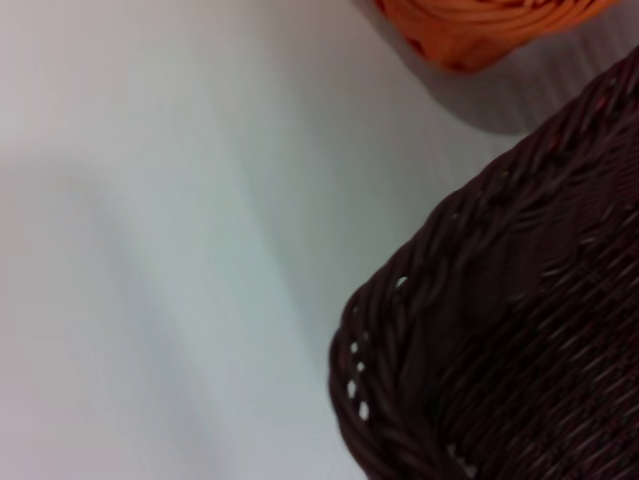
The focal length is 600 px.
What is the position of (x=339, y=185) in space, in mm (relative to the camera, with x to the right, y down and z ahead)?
(6, -25, 265)

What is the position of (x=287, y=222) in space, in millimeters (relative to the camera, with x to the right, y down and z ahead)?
(-17, -8, 259)

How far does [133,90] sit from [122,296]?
8.9cm

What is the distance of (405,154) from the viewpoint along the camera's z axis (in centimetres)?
27.0

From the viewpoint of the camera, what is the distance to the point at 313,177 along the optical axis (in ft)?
0.867

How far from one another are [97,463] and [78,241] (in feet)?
0.287

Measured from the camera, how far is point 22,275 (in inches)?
9.64

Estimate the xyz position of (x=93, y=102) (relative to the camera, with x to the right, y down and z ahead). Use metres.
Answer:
(-0.100, -0.059, 0.261)

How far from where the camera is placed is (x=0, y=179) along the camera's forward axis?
9.89 inches

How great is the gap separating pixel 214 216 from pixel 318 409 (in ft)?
0.299

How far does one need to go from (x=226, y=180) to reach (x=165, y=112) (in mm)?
40

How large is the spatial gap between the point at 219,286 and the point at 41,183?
0.278ft

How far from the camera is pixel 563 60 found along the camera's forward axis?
0.287m

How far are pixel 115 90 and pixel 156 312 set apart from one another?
0.321 ft

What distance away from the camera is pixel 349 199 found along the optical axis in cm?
26.4

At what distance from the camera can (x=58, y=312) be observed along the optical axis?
0.799 feet

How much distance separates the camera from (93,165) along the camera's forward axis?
256 millimetres

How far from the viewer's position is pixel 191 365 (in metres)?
0.245
